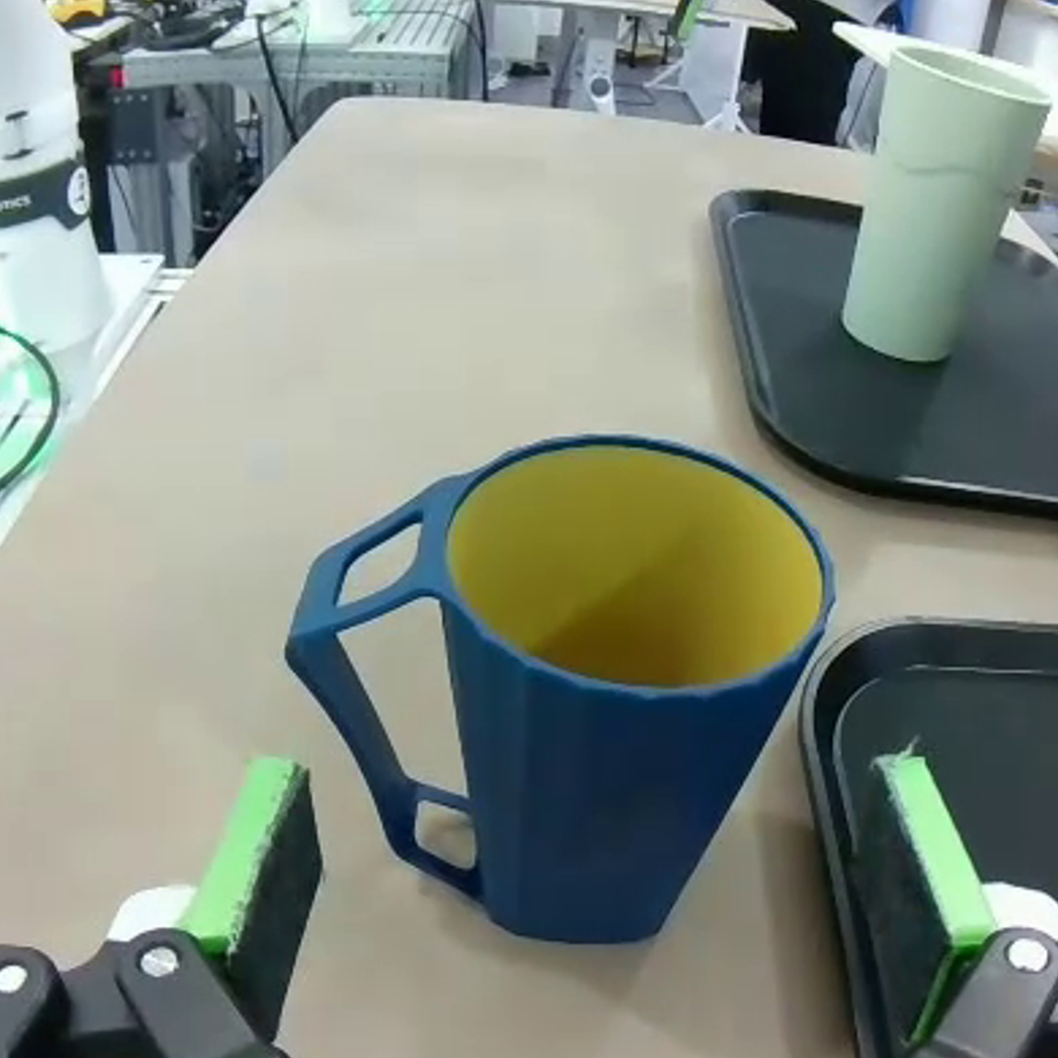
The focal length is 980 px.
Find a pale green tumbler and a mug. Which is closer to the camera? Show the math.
Pale green tumbler: pixel (961, 118), depth ~ 41.4 cm
Mug: pixel (636, 595), depth ~ 23.7 cm
Comparison: 23.7 < 41.4
Closer: mug
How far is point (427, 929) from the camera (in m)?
0.241
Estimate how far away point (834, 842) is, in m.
0.258
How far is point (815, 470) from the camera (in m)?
0.417
